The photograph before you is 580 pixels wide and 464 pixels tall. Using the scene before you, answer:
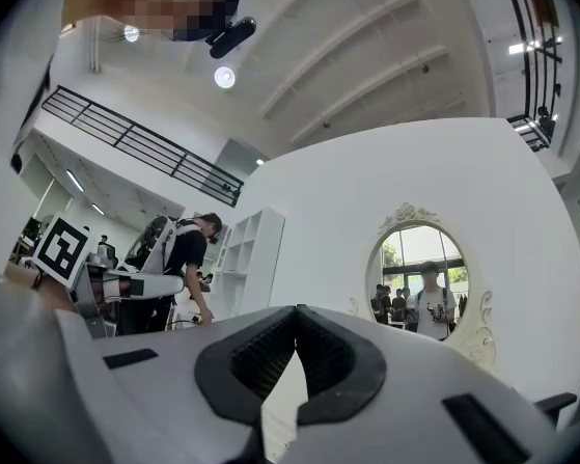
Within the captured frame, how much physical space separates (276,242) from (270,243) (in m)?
0.07

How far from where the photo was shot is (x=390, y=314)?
1.911ft

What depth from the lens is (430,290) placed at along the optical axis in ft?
1.66

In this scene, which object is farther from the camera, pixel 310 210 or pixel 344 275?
pixel 310 210

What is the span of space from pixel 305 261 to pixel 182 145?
402.9 cm

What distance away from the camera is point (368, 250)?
2.436ft

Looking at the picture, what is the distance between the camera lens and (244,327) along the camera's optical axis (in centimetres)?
7.9

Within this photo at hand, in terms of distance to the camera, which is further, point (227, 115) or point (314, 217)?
point (227, 115)

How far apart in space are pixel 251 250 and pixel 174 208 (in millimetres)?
2780

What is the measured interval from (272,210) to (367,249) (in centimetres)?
98.8

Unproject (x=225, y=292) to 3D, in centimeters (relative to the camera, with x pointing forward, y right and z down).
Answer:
(162.5, -71.5, 66.9)

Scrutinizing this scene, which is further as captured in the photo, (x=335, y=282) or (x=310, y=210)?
(x=310, y=210)

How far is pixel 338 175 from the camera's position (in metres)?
1.22

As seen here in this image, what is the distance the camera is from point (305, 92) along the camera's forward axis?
355.9 cm

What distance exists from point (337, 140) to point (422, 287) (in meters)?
1.50

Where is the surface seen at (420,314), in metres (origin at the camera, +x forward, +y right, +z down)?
(0.492, 0.538, 0.345)

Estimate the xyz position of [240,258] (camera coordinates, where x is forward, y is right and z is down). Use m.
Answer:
(1.444, -0.471, 0.256)

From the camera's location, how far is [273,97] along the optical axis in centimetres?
372.6

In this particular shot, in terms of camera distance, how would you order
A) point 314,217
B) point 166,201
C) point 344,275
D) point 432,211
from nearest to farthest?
point 432,211 < point 344,275 < point 314,217 < point 166,201

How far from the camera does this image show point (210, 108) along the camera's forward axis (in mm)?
3570

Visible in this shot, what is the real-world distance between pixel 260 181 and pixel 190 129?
2.76m

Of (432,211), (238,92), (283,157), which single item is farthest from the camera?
(238,92)

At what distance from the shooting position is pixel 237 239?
5.766 feet
